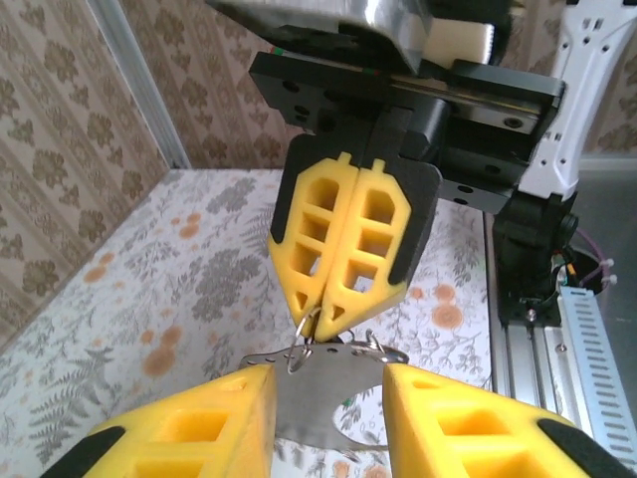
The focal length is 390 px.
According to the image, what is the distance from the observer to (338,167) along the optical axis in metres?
0.128

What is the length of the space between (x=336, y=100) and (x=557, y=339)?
471 mm

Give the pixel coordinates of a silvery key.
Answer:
[318,423]

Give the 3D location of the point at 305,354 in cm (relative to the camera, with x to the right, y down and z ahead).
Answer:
(-0.5, 3.7, 12.5)

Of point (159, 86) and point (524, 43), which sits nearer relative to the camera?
point (524, 43)

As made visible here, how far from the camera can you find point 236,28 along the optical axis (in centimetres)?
73.6

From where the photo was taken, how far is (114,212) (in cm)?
83.7

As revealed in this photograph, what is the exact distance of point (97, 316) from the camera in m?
0.622

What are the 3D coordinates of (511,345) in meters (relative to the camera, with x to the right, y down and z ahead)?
(0.233, 0.130, 0.474)

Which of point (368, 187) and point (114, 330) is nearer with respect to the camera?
point (368, 187)

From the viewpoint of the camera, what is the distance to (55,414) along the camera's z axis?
502 millimetres

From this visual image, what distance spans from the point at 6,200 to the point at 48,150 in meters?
0.116

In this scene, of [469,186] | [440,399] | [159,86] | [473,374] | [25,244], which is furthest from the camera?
[159,86]

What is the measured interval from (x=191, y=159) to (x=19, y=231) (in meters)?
0.441

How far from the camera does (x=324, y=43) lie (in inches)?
4.62

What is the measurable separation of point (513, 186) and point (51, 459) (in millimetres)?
577

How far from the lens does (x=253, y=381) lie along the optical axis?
8.0 centimetres

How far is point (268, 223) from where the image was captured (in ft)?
2.389
